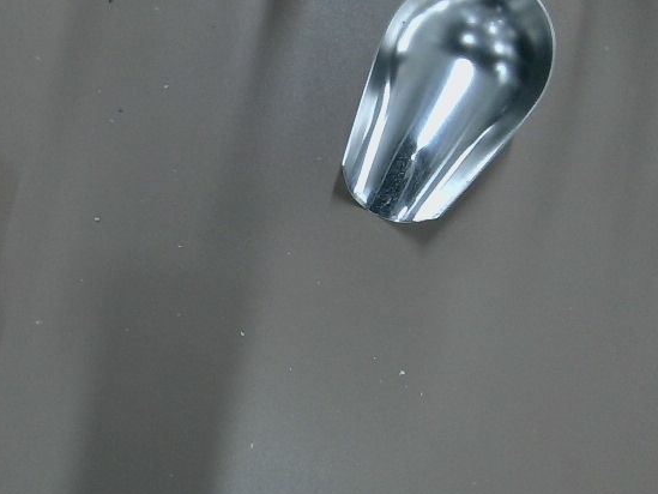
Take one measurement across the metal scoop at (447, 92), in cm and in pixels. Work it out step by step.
True size ≈ 9.4 cm
Edges: (373, 66), (524, 120)
Size in pixels = √((524 − 373)² + (120 − 66)²) = 160 px
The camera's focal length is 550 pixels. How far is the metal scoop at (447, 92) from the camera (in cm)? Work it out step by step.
Depth = focal length × true size / size in pixels = 550 × 9.4 / 160 = 32.3 cm
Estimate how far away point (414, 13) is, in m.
0.323
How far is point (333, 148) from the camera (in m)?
0.356
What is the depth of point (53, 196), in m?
0.356
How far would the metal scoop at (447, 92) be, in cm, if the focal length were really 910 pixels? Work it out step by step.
Depth = focal length × true size / size in pixels = 910 × 9.4 / 160 = 53.5 cm
